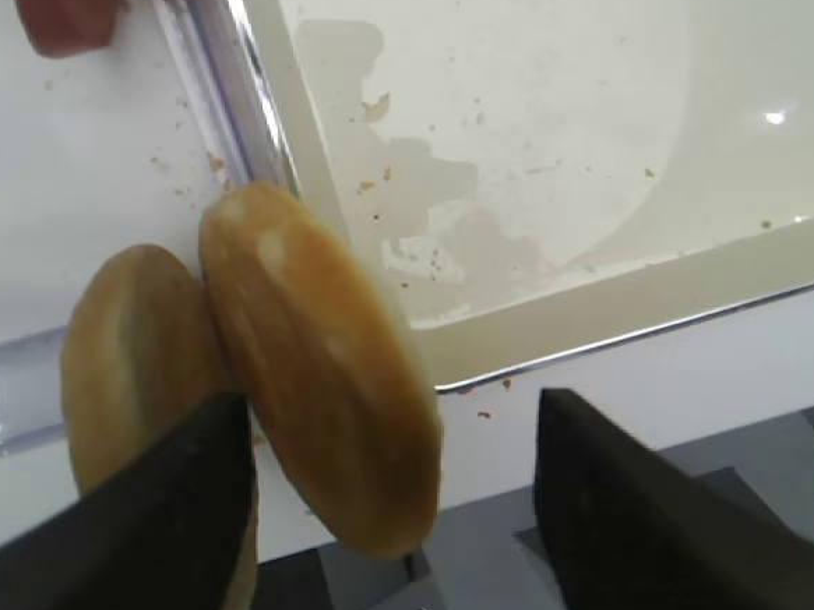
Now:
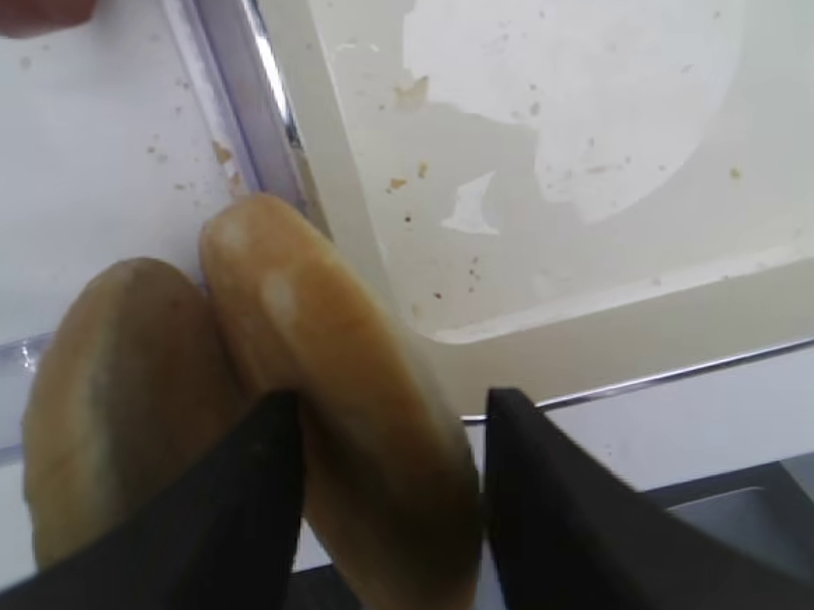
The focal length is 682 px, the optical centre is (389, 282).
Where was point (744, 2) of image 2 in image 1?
[646, 30]
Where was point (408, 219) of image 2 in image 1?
[376, 217]
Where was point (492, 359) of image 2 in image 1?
[453, 339]
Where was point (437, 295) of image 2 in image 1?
[404, 284]
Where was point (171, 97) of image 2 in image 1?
[171, 113]
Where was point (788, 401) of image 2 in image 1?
[715, 376]
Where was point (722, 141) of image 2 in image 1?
[638, 146]
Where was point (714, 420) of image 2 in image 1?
[652, 396]
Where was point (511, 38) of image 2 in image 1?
[458, 61]
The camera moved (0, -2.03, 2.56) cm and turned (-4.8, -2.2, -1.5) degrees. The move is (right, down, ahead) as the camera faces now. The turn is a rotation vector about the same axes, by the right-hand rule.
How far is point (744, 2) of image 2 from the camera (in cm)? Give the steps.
In image 1: (646, 30)
Lens distortion: small
With the camera's turn undone = (646, 30) rotated by (4.8, 2.2, 1.5) degrees = (694, -34)
Parallax in x = 694 - 744 = -50 px
Pixels from centre = 694 - 389 = 305 px
Depth = (focal length · move right - pixels from centre · move ahead) / parallax = (682 · 0 - 305 · 2.56) / (-50) = (0 - 780.8) / (-50) = -780.8 / (-50) = 15.6 cm
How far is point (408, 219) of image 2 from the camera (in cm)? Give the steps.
In image 1: (376, 217)
Lens distortion: small
With the camera's turn undone = (376, 217) rotated by (4.8, 2.2, 1.5) degrees = (405, 159)
Parallax in y = 159 - 219 = -60 px
Pixels from centre = 159 - 282 = -123 px
Depth = (focal length · move down - pixels from centre · move ahead) / parallax = (682 · (-2.03) - (-123) · 2.56) / (-60) = (-1384.46 - (-314.88)) / (-60) = -1069.58 / (-60) = 17.8 cm
